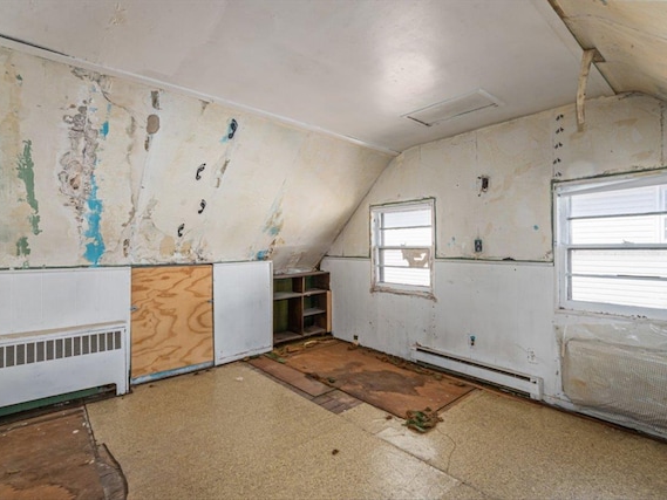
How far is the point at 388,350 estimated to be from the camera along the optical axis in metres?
4.19

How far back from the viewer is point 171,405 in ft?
9.40

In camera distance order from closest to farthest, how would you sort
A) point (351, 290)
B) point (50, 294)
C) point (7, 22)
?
1. point (7, 22)
2. point (50, 294)
3. point (351, 290)

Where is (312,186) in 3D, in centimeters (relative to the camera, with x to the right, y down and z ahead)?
(-24, -70, 385)

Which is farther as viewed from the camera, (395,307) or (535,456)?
(395,307)

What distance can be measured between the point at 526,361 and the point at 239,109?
3.22m

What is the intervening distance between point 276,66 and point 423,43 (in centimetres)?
88

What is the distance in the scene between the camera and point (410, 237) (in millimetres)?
4070

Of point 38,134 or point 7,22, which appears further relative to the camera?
point 38,134

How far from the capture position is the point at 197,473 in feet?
6.60

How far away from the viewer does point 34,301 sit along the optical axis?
269cm

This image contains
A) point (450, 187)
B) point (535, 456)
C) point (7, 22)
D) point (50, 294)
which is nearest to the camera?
point (7, 22)

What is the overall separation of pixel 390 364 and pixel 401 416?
1159mm

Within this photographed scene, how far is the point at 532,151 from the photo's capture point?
300cm

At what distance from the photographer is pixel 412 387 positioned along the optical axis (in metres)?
3.25

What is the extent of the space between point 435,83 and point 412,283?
2.27 meters

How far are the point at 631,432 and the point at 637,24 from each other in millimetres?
2580

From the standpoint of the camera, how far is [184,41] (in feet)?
6.10

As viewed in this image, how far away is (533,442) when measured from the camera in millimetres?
2352

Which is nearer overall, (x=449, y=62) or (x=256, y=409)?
(x=449, y=62)

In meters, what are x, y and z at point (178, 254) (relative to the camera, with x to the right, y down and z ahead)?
(-1.57, 0.05, 3.50)

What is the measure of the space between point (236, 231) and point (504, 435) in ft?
9.89

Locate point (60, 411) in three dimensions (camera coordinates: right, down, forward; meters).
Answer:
(-2.17, 1.28, 2.72)
